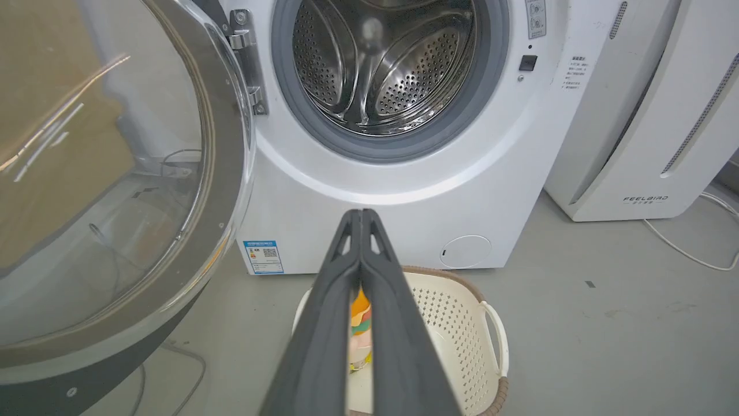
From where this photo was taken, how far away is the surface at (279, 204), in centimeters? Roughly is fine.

about 53 centimeters

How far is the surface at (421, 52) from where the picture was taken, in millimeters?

about 652 millimeters

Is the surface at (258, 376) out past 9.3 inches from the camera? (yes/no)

yes

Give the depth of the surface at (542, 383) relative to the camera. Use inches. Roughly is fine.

about 20 inches

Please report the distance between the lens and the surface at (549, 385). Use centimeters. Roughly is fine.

about 49 centimeters

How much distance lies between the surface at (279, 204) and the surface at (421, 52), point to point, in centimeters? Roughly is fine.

about 48 centimeters

